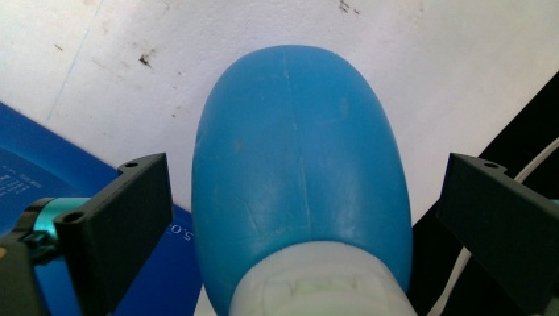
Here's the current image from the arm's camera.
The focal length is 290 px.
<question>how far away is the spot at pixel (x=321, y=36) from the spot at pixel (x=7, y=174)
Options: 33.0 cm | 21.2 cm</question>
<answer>21.2 cm</answer>
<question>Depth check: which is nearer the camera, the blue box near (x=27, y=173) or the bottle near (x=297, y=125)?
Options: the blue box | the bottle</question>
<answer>the bottle</answer>
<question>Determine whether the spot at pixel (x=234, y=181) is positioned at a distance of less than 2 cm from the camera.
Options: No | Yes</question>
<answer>No</answer>
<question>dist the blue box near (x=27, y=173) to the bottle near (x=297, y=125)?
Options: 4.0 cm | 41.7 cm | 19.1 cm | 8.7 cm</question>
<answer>19.1 cm</answer>
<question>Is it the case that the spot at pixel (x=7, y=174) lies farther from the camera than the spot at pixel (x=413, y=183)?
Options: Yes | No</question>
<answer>No</answer>
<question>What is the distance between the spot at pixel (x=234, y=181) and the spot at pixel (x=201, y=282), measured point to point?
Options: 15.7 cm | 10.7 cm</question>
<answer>15.7 cm</answer>
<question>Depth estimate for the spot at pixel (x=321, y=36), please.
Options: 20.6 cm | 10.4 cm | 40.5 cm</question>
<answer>20.6 cm</answer>
